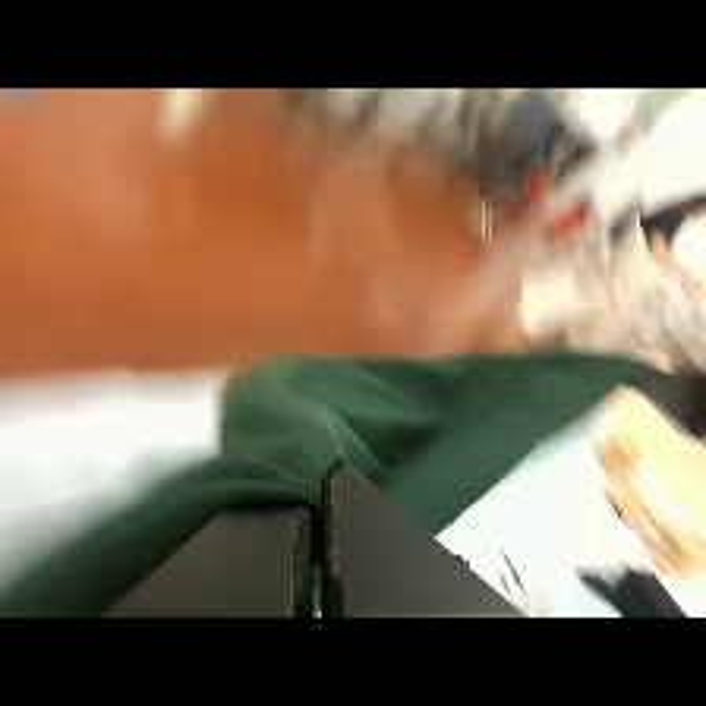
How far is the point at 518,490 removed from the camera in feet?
4.37

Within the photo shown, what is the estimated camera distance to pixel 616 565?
1378 millimetres

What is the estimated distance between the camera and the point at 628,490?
59.68 inches

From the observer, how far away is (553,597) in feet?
3.90

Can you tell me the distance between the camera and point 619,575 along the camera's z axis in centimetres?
134.3

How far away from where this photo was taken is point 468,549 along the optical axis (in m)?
1.12
